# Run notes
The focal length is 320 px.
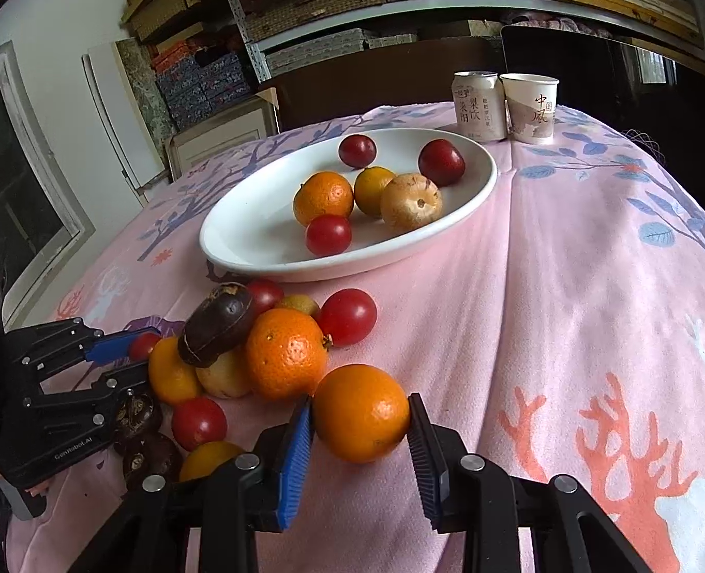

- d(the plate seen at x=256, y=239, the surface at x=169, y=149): 1476 mm
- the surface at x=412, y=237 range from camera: 166 mm
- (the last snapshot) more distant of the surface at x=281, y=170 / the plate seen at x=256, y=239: the surface at x=281, y=170
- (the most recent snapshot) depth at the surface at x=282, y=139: 564 mm
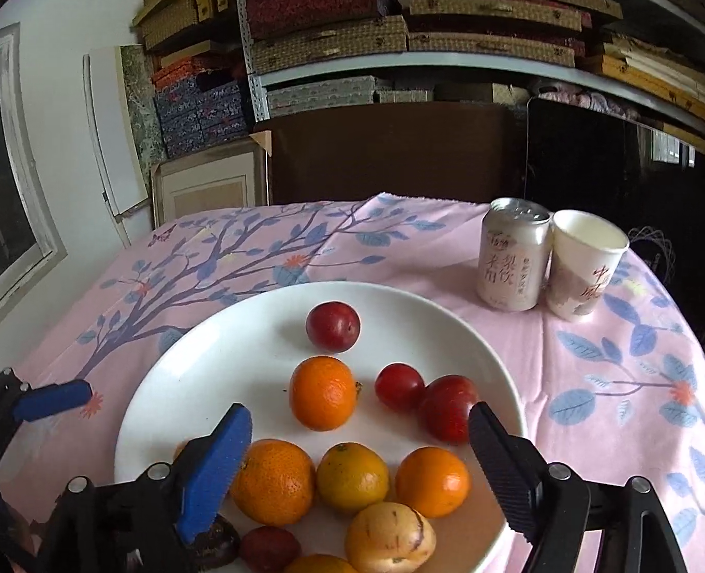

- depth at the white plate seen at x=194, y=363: 228 mm
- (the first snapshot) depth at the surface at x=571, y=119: 353 mm
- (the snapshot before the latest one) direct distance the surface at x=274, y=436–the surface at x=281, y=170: 325 mm
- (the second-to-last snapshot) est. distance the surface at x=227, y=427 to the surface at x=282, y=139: 555 mm
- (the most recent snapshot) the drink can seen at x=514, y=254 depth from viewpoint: 234 mm
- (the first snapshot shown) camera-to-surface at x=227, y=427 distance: 147 mm
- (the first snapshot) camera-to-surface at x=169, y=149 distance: 1302 mm
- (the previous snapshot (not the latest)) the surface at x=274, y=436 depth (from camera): 85 mm
